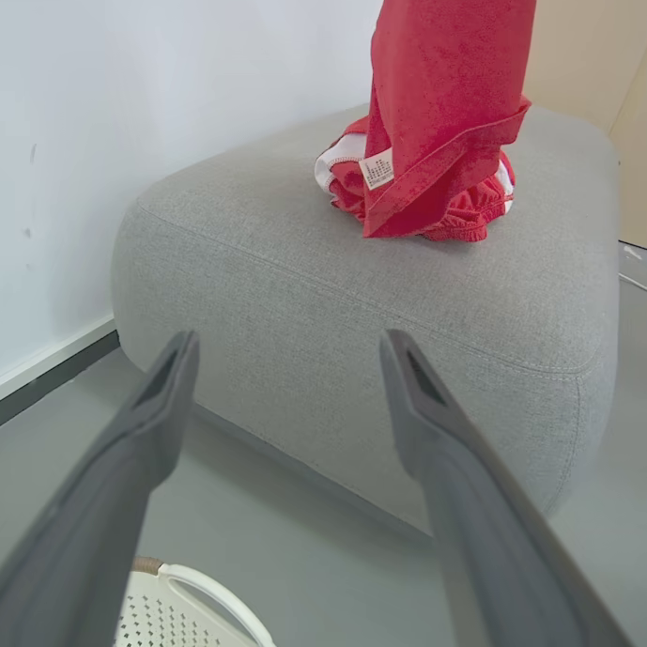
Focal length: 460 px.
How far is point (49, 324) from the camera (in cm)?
62.9
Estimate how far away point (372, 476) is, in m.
0.454
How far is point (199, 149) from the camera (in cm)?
74.6
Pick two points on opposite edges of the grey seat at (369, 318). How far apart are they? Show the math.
Real size ≈ 54.0 cm
Endpoints: (116, 320), (616, 318)
Size in the image = √((616 - 116)² + (320 - 318)²) = 500 px
